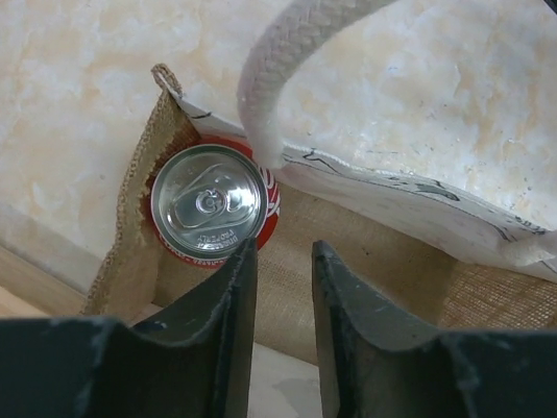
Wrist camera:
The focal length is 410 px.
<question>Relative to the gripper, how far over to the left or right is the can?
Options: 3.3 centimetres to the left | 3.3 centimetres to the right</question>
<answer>3.3 centimetres to the left</answer>
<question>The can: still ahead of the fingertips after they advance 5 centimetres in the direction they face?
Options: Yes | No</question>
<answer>No</answer>
